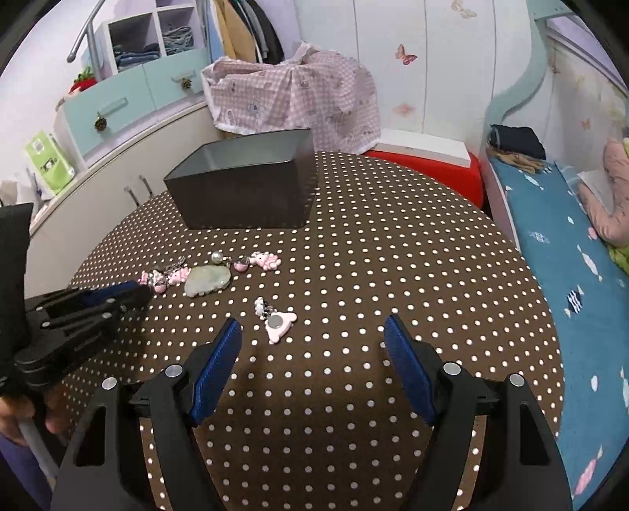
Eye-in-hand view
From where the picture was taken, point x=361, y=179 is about 277 mm away.
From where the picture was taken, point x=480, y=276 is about 161 mm away.
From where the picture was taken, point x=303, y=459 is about 99 mm away.
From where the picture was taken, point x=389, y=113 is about 1215 mm away.
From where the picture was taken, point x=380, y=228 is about 212 mm away.
